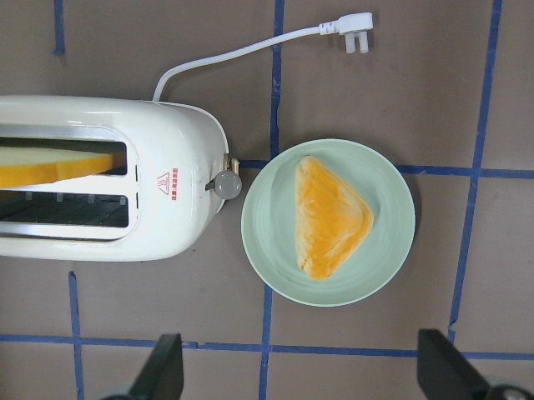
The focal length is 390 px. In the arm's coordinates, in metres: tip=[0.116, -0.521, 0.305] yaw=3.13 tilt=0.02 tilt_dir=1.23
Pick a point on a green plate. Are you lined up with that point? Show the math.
Green plate: at (267, 251)
Spot straight below the gripper: (281, 214)
Error right in the image ≈ -0.017 m
Error up in the image ≈ -0.044 m
Image right, in the arm's axes = (cos(yaw), sin(yaw)) = (cos(3.13), sin(3.13)) = (-1.000, 0.012)
Image up, in the arm's axes = (-sin(yaw), cos(yaw)) = (-0.012, -1.000)
Move = error right · image right + error up · image up = -0.017 · (-1.000, 0.012) + (-0.044) · (-0.012, -1.000) = (0.018, 0.044) m
New position = tip + move = (0.116, -0.521) + (0.018, 0.044) = (0.134, -0.477) m
Distance to move = √(0.018² + 0.044²) = 0.048 m
Lined up (within 0.02 m)? 0.048 ≥ 0.02, so no
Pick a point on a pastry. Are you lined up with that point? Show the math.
Pastry: at (333, 218)
Spot straight below the gripper: (281, 214)
Error right in the image ≈ 0.055 m
Error up in the image ≈ 0.002 m
Image right, in the arm's axes = (cos(yaw), sin(yaw)) = (cos(3.13), sin(3.13)) = (-1.000, 0.012)
Image up, in the arm's axes = (-sin(yaw), cos(yaw)) = (-0.012, -1.000)
Move = error right · image right + error up · image up = 0.055 · (-1.000, 0.012) + 0.002 · (-0.012, -1.000) = (-0.055, -0.001) m
New position = tip + move = (0.116, -0.521) + (-0.055, -0.001) = (0.061, -0.522) m
Distance to move = √((-0.055)² + (-0.001)²) = 0.055 m
Lined up (within 0.02 m)? 0.055 ≥ 0.02, so no
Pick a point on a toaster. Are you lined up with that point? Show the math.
Toaster: at (109, 178)
Spot straight below the gripper: (281, 214)
Error right in the image ≈ -0.135 m
Error up in the image ≈ 0.057 m
Image right, in the arm's axes = (cos(yaw), sin(yaw)) = (cos(3.13), sin(3.13)) = (-1.000, 0.012)
Image up, in the arm's axes = (-sin(yaw), cos(yaw)) = (-0.012, -1.000)
Move = error right · image right + error up · image up = -0.135 · (-1.000, 0.012) + 0.057 · (-0.012, -1.000) = (0.134, -0.059) m
New position = tip + move = (0.116, -0.521) + (0.134, -0.059) = (0.250, -0.580) m
Distance to move = √(0.134² + (-0.059)²) = 0.146 m
Lined up (within 0.02 m)? 0.146 ≥ 0.02, so no
